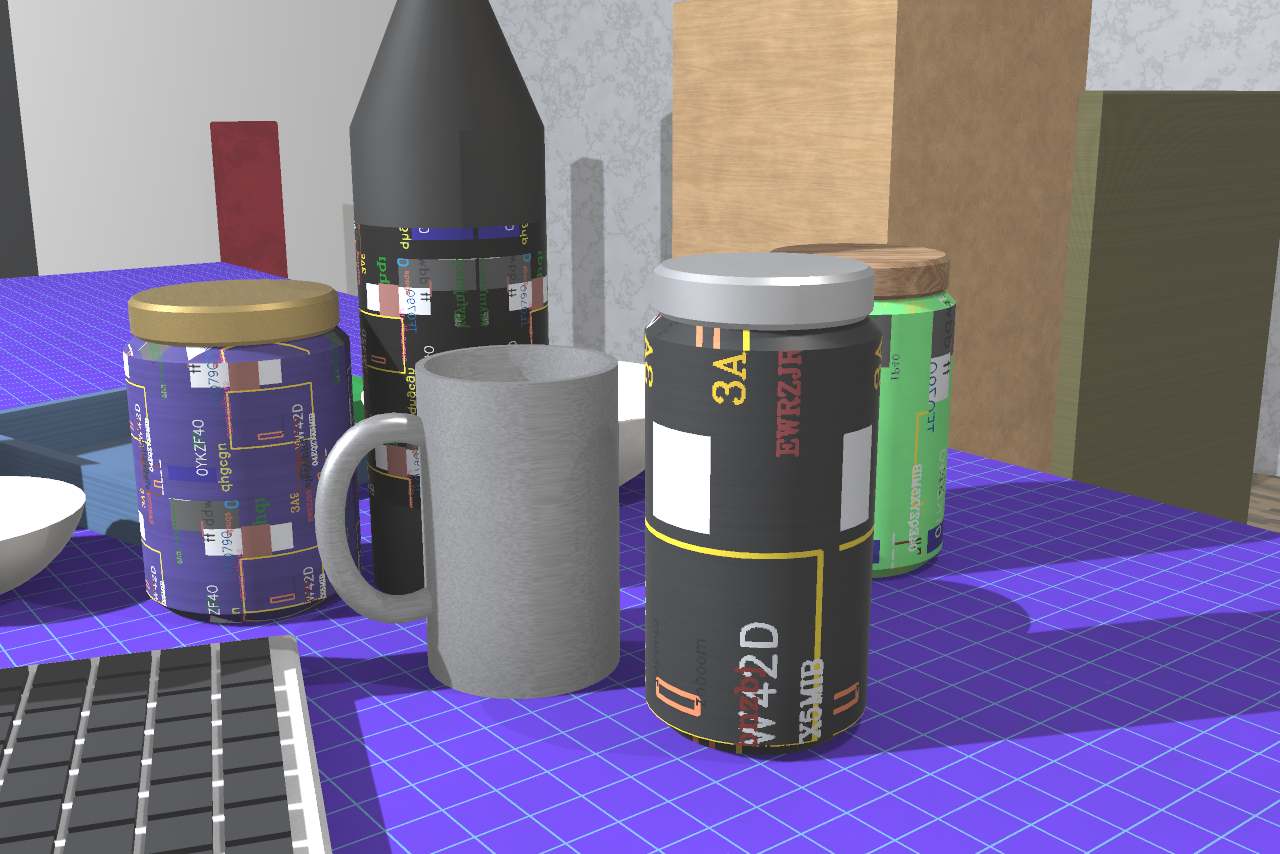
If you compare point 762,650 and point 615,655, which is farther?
point 615,655

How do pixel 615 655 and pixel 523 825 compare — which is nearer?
pixel 523 825

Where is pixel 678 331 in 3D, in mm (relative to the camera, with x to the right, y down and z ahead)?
(11, -28, 384)

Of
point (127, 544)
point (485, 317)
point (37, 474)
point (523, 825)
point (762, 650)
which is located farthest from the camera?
point (37, 474)

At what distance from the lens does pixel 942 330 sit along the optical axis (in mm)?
538

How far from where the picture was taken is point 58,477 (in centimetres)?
62.8

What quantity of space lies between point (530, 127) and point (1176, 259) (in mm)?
1656

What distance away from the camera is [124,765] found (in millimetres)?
366

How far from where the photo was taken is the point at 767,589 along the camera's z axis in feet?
1.269

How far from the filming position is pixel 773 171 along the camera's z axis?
7.240 feet

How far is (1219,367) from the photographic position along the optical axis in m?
2.065

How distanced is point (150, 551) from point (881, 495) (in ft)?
0.957

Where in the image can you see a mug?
[501, 518]

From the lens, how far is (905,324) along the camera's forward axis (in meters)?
0.525

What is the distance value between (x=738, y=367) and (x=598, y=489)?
9.0cm

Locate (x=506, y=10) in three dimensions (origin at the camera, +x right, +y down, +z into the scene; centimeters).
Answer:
(-42.4, -132.1, 417.4)

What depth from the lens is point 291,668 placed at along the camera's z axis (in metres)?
0.436

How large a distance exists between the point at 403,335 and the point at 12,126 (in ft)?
4.587
